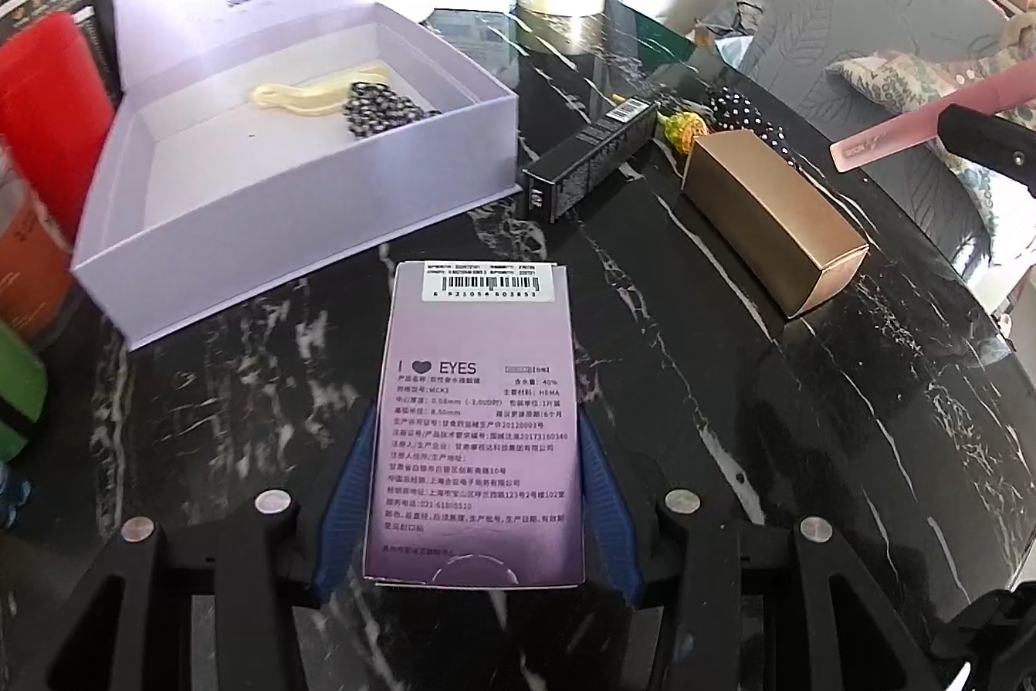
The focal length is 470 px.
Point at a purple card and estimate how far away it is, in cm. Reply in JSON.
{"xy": [475, 488], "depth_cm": 10.3}
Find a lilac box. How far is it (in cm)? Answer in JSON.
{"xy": [218, 198], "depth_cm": 17.2}
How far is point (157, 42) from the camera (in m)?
0.28
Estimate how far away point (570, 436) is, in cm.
11.0
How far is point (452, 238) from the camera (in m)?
0.23
